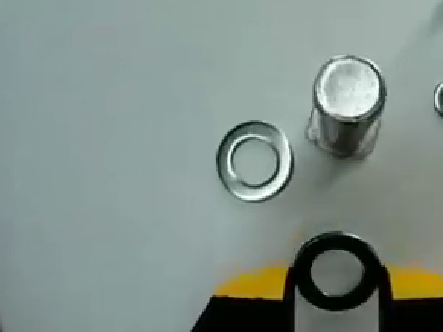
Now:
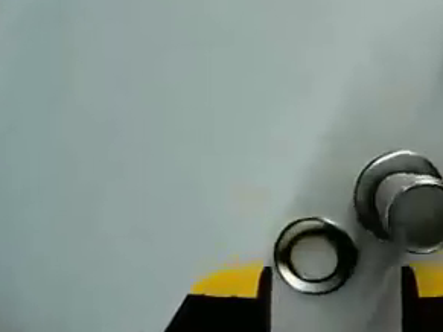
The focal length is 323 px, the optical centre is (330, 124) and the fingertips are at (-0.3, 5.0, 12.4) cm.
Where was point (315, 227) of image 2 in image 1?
[262, 132]
